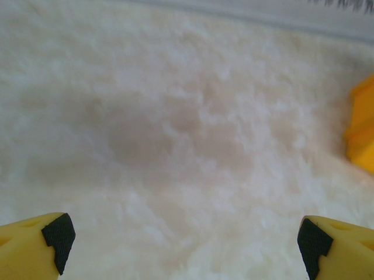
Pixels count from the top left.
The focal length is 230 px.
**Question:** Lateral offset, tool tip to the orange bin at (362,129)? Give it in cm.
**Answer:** right 22.0 cm

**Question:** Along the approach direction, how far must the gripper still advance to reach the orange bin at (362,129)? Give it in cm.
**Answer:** 19.3 cm

